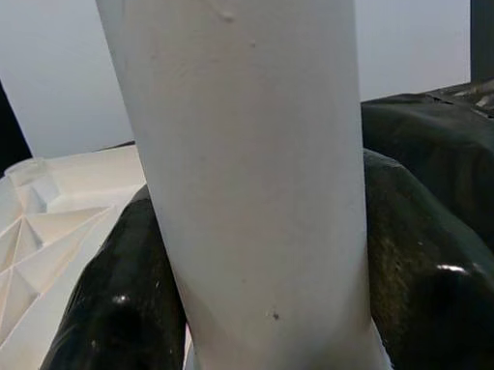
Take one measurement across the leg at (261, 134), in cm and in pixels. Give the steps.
Real size ≈ 3.5 cm
Endpoints: (137, 145), (361, 126)
Apparent size = √((361 − 137)² + (145 − 126)²) = 225 px
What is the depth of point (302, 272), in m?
0.060
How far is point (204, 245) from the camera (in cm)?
6.0
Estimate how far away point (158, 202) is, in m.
0.063
